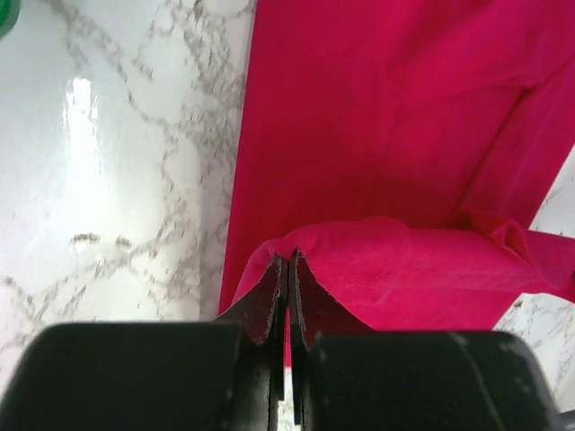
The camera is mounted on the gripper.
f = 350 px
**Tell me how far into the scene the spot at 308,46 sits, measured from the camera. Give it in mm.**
Close to 193mm.

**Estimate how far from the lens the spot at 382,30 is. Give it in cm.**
About 20.1cm from the camera.

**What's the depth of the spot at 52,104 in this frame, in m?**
Estimated at 0.170m.

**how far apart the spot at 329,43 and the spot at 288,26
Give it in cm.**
2.5cm

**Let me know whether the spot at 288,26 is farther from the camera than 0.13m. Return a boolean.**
true

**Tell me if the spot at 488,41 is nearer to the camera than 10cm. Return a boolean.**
false

